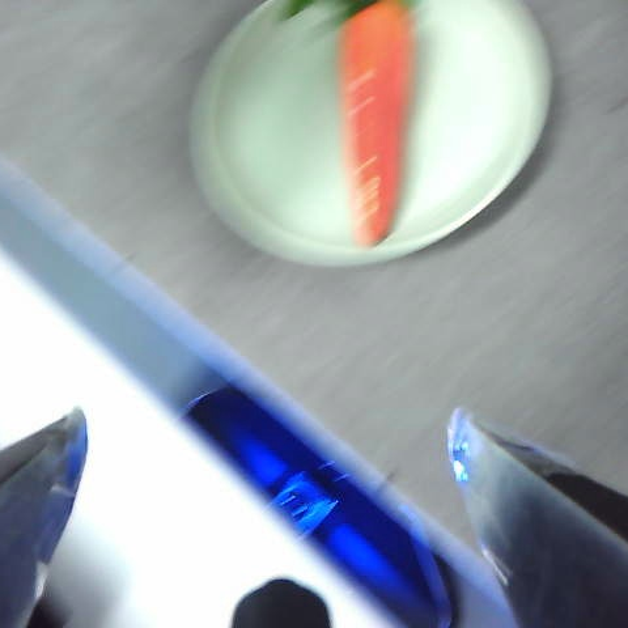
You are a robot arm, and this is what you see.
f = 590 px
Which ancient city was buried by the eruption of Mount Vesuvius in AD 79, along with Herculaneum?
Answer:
Pompeii
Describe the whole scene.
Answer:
An orange carrot with a green top lies on a pale, round plate on a grey surface. Below it is a bright white object with a shiny dark blue part along its edge. Two pointed gripper fingers reach in from the bottom corners, and the picture is somewhat blurry.
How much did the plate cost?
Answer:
The photo doesn't show what the plate cost, so I can't tell.
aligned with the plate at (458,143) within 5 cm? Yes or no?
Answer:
No.
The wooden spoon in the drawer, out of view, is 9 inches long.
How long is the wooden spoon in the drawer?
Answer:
9 inches
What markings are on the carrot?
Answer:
Short, pale lines
